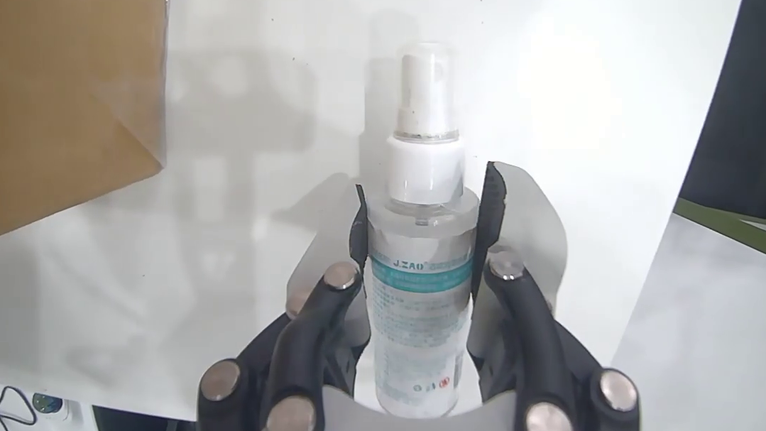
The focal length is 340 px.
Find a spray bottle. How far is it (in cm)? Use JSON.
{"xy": [422, 222], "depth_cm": 10.4}
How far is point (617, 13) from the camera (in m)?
0.131
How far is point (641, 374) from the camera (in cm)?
101.2
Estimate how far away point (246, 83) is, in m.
0.132
